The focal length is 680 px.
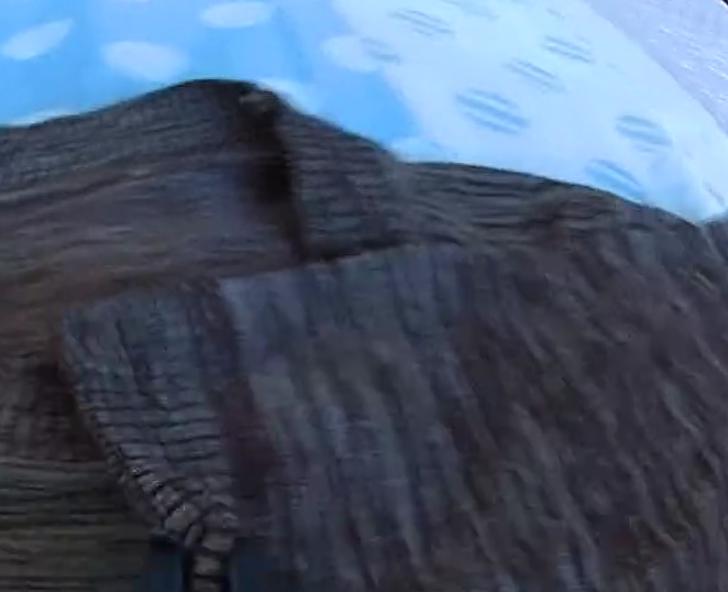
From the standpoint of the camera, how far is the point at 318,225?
16.9cm

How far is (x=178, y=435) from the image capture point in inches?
4.96

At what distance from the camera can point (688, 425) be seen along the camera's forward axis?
0.160 m

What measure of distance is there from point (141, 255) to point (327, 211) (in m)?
0.049

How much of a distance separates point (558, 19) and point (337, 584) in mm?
371

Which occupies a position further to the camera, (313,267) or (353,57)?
(353,57)

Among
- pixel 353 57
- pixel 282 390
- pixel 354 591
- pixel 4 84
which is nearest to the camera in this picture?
pixel 354 591

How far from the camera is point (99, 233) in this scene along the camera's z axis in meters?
0.168

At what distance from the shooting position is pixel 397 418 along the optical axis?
14.2 cm

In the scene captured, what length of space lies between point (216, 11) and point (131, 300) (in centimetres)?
18.5

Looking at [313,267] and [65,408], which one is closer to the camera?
[65,408]

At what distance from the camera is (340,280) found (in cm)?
16.1

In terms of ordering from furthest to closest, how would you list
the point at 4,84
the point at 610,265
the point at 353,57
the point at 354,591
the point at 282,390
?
the point at 353,57, the point at 4,84, the point at 610,265, the point at 282,390, the point at 354,591

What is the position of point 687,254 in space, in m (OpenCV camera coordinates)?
(0.109, -0.017, 0.206)

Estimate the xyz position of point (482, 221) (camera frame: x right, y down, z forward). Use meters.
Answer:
(0.034, -0.021, 0.188)

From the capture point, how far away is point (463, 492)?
13.4 cm

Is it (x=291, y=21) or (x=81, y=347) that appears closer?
(x=81, y=347)

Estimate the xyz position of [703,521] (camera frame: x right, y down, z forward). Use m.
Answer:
(0.085, 0.049, 0.142)

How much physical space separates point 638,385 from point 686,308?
1.65 inches

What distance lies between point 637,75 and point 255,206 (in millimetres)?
278

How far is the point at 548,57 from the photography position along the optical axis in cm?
32.5

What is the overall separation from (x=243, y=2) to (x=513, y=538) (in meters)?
0.256

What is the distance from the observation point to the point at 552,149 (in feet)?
0.840
